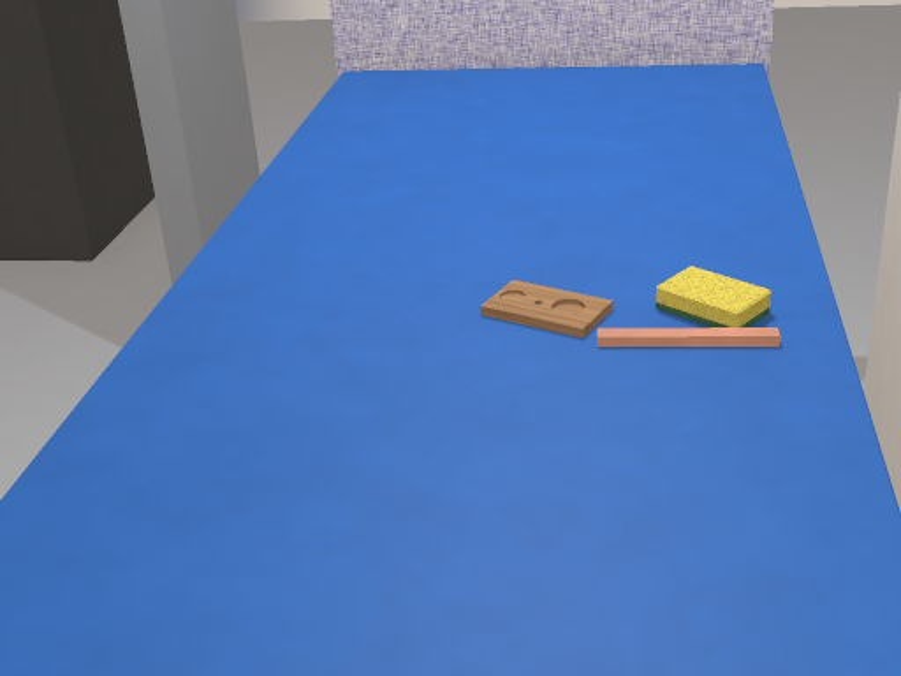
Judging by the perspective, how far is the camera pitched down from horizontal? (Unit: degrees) 28
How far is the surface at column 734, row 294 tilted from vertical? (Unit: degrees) 90
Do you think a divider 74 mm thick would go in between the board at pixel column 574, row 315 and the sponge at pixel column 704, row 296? no
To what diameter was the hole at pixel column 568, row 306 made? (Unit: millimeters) 34
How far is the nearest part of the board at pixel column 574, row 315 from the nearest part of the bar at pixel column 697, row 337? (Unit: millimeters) 12
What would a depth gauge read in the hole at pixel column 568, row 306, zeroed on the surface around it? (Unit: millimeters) 5
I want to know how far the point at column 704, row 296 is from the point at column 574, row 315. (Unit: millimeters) 127
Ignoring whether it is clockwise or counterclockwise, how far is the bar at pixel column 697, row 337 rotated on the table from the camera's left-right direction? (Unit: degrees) 6
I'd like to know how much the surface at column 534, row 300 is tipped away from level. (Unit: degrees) 0
